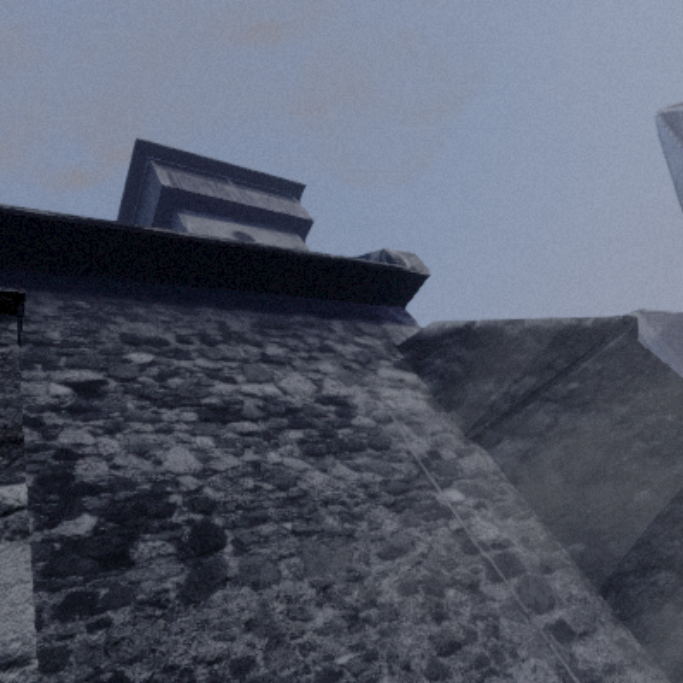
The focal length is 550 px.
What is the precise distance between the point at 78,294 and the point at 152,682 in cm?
300

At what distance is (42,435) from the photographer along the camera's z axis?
310cm

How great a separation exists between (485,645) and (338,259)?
145 inches

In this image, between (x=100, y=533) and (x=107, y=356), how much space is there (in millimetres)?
1478

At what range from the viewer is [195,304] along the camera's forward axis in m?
4.88

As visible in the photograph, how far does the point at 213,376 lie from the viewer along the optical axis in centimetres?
417

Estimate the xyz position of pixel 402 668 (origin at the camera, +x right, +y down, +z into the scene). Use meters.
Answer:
(0.32, 1.74, 2.87)

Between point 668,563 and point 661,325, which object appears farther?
point 661,325

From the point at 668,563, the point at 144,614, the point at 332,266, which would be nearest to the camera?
the point at 144,614

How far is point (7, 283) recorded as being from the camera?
4.05 meters

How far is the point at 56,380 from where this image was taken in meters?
3.48

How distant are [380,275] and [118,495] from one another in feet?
12.5

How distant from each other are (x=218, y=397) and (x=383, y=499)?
55.0 inches

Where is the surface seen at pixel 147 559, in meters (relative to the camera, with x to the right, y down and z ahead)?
(-1.01, 1.13, 2.76)

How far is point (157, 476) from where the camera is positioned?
320 cm

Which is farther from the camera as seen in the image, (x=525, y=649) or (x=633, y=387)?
(x=633, y=387)

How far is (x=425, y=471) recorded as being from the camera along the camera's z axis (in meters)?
4.30

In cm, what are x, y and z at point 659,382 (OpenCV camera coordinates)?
(250, 33, 447)

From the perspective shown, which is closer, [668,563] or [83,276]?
[668,563]

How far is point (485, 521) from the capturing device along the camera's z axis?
13.5 feet

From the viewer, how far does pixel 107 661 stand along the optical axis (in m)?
2.31

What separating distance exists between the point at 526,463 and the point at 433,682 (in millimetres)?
2228

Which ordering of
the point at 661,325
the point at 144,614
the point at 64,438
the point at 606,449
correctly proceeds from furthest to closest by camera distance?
1. the point at 661,325
2. the point at 606,449
3. the point at 64,438
4. the point at 144,614
